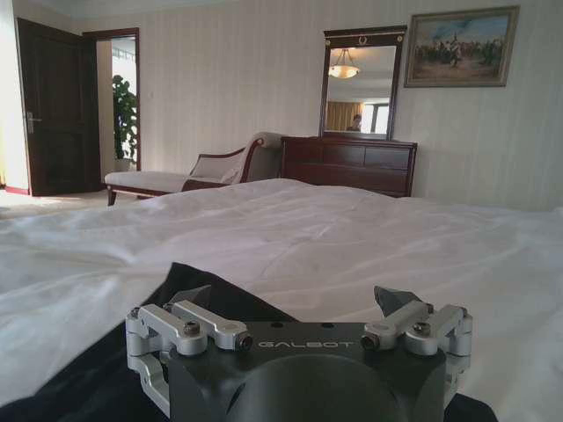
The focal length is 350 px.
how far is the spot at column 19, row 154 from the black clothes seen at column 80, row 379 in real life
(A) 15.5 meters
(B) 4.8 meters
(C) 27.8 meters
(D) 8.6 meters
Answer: B
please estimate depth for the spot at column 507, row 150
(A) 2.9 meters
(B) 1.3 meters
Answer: A
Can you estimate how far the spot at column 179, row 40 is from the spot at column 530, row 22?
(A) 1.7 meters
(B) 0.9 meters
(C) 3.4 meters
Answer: C
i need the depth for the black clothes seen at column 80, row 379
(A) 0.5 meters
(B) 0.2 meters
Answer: B
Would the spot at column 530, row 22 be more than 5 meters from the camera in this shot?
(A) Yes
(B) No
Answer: B
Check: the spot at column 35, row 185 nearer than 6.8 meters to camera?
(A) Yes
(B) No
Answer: A
